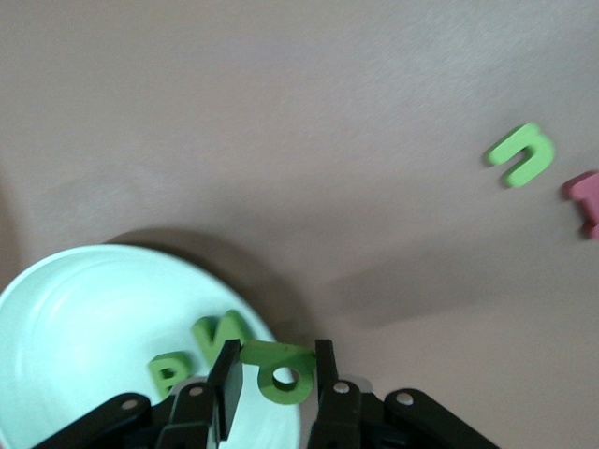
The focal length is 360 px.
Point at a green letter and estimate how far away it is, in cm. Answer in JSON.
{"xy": [169, 369], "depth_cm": 22.5}
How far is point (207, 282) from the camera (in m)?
0.202
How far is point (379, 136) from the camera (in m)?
0.186
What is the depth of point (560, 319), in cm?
19.3
